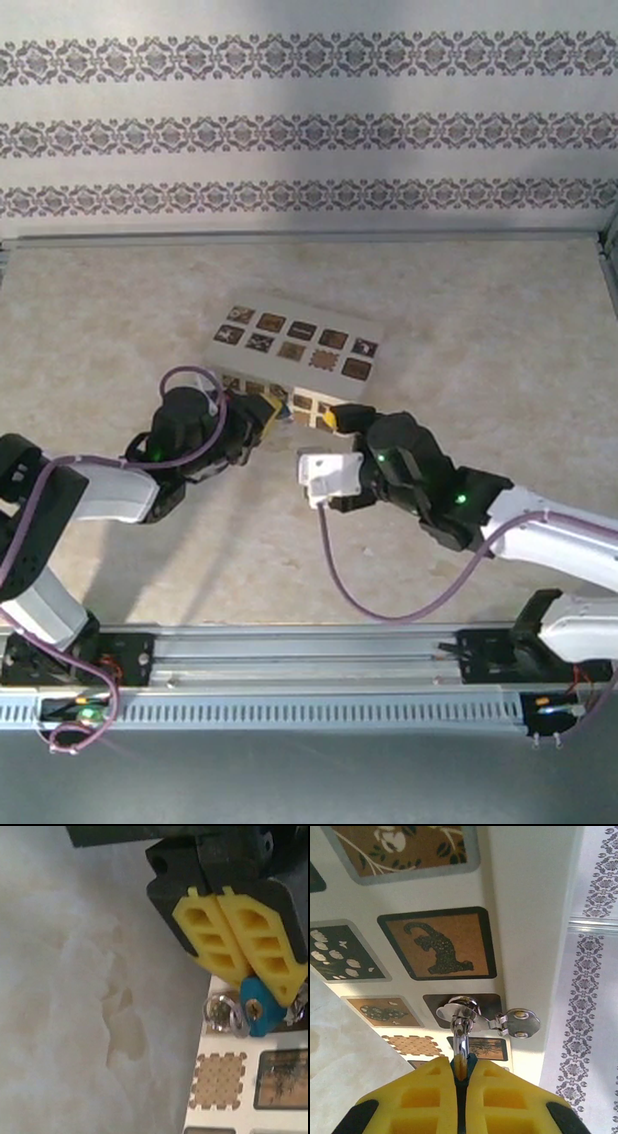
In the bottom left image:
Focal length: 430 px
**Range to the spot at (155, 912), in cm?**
Approximately 27.6 centimeters

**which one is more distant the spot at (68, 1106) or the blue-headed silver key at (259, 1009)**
The spot at (68, 1106)

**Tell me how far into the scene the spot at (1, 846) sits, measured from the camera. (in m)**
Approximately 0.223 meters

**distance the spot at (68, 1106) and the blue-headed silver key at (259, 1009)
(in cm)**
Approximately 10.5 centimeters

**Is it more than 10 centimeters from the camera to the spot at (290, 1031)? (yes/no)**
Yes

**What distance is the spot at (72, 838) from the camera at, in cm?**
Approximately 15.1 centimeters

